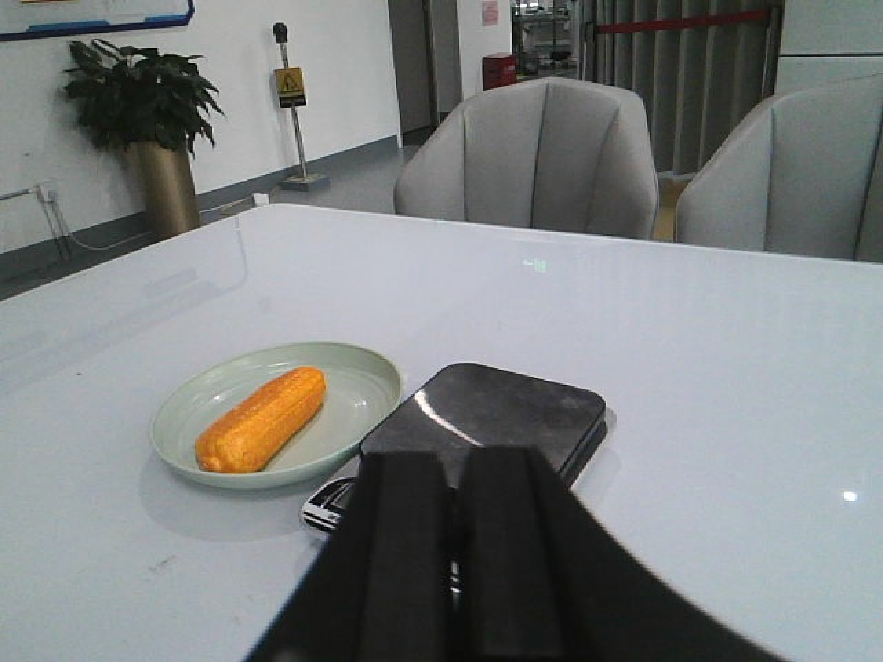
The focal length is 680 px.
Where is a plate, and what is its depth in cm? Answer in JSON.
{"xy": [363, 379], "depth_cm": 59.5}
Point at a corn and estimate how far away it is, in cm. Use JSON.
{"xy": [243, 440], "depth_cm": 47.6}
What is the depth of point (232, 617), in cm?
38.6
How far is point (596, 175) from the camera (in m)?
1.161
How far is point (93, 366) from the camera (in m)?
0.689
